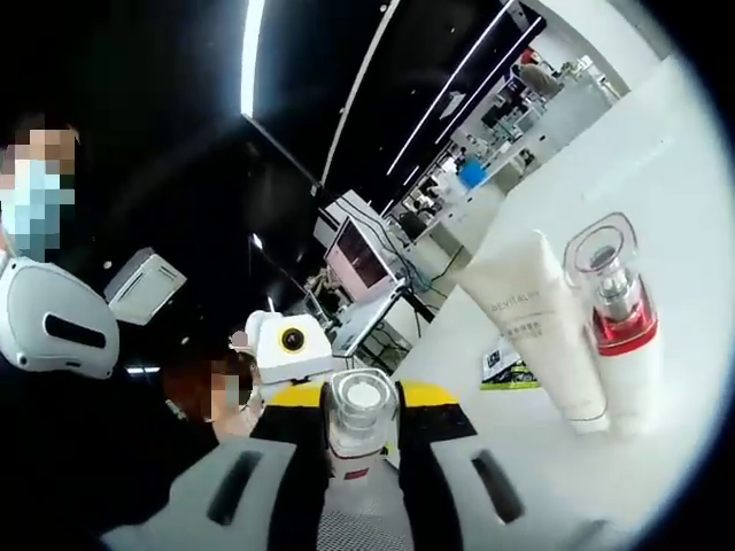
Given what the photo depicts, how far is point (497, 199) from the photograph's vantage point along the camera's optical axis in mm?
2354

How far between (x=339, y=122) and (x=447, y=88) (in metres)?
2.50

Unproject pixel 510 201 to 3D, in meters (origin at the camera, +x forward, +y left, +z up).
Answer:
(0.831, -0.593, 0.301)

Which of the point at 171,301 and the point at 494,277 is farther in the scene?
the point at 171,301

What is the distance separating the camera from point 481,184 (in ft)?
7.49

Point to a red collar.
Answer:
(620,316)

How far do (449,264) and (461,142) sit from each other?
3.01 m

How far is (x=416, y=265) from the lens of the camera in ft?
12.41

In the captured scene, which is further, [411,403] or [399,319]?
[399,319]

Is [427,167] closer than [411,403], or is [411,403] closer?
[411,403]

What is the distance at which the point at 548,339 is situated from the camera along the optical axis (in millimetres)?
94

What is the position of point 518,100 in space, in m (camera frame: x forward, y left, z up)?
(2.832, -2.748, 3.137)

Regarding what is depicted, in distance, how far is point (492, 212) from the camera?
2.38m

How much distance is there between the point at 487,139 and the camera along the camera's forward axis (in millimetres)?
4041

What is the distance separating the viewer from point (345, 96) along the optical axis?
2.41m

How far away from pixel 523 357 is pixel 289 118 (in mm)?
2960

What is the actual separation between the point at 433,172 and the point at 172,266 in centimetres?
508.9

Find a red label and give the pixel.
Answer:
[357,473]

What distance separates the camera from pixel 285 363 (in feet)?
0.68
